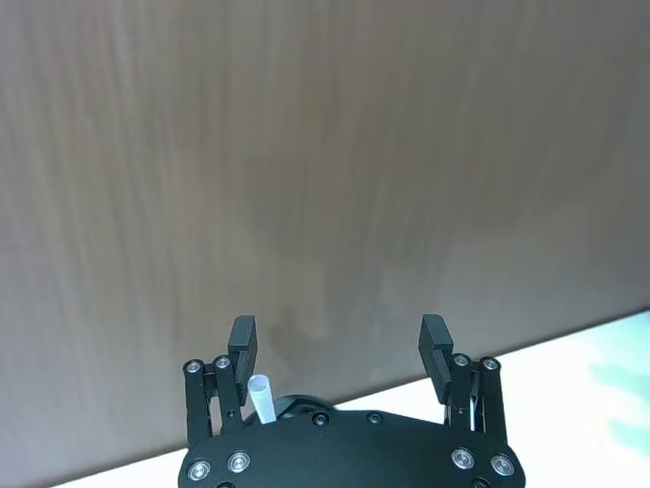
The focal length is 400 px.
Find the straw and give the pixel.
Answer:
(262,397)

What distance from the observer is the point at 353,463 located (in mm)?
120

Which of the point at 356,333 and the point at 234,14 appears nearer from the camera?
the point at 234,14

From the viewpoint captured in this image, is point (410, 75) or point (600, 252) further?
point (600, 252)

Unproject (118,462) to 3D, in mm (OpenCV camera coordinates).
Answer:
(-176, 185, 338)

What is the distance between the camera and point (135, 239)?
238mm

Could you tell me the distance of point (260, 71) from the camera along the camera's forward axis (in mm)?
212

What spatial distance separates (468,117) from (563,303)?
0.303 meters

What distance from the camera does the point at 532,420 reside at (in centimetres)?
41.2

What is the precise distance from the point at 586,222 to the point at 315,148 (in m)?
0.301

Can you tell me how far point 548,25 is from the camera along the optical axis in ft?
0.843

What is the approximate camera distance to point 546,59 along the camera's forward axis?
0.270 m

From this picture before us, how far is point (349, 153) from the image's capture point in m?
0.257

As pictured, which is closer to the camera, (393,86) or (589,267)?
(393,86)

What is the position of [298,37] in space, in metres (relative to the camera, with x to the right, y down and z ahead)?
(-0.014, -0.110, 0.210)

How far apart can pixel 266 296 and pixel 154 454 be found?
7.49 inches

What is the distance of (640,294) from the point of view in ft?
1.718

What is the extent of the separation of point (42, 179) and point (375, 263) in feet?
0.733
